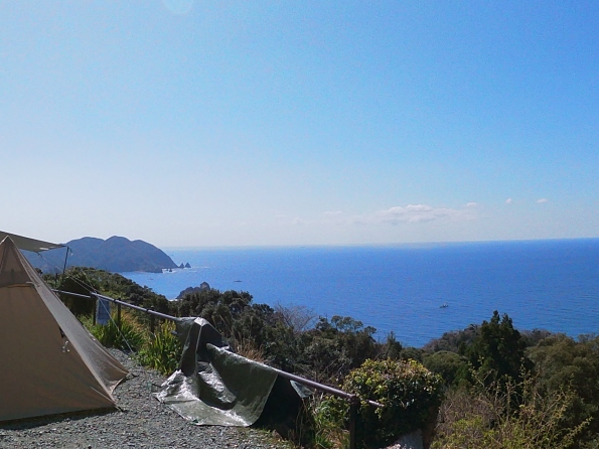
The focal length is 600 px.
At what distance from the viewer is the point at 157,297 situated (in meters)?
16.4

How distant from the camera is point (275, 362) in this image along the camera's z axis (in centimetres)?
1216

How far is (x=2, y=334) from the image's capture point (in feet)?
24.1

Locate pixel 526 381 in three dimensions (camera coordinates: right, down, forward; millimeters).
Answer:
(2803, 1947, 7726)

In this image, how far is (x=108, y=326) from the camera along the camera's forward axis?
37.9ft

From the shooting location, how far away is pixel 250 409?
298 inches

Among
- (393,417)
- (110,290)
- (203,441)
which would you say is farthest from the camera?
(110,290)

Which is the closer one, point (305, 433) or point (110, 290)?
point (305, 433)

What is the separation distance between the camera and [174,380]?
28.9 ft

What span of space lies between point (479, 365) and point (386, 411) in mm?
15138

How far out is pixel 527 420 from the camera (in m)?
5.89

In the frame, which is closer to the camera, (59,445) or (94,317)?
(59,445)

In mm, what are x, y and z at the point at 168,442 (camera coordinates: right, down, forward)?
(-1482, 2435, 6746)

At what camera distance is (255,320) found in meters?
16.1

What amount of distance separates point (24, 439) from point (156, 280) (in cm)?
5405

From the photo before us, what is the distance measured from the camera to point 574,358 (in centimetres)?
2018

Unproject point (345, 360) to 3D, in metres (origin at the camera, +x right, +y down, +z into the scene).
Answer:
(1.01, 3.09, 13.80)

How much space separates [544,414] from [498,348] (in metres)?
16.7

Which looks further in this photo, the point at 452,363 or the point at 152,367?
the point at 452,363

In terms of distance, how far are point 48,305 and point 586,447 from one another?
38.5ft

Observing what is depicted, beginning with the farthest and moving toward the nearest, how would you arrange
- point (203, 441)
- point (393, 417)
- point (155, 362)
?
point (155, 362)
point (203, 441)
point (393, 417)

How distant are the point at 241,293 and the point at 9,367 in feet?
41.0

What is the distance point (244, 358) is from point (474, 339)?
1983cm
